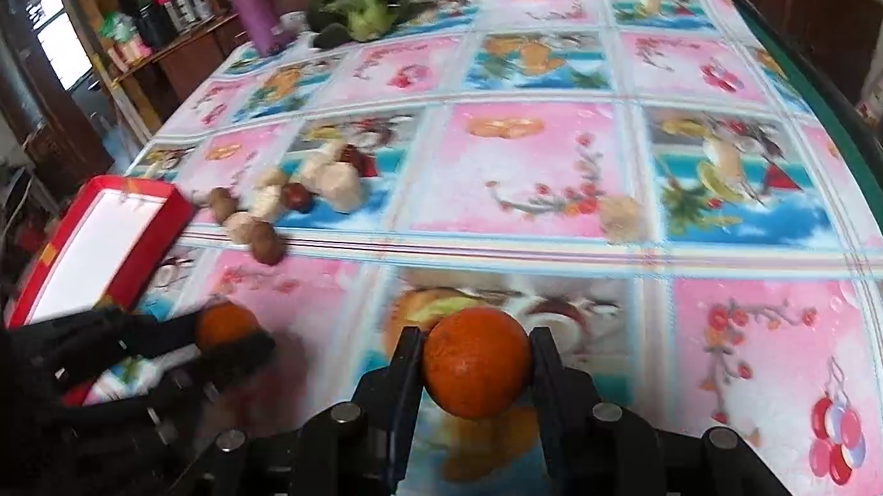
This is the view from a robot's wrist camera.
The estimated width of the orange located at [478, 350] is 30 millimetres.
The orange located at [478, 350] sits 101 millimetres from the camera.
